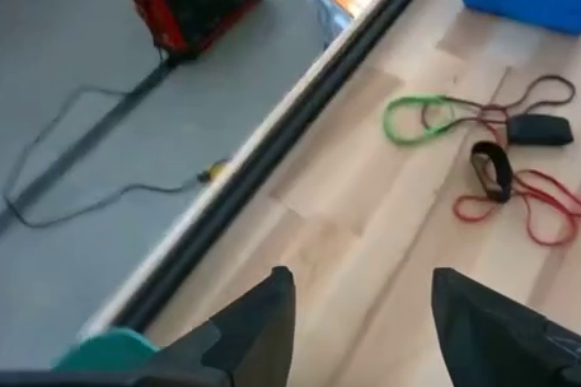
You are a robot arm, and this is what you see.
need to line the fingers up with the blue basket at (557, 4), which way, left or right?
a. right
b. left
a. right
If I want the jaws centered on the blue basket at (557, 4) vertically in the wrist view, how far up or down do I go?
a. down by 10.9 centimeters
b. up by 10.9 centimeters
b. up by 10.9 centimeters
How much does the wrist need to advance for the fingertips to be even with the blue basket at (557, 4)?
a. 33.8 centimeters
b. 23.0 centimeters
a. 33.8 centimeters
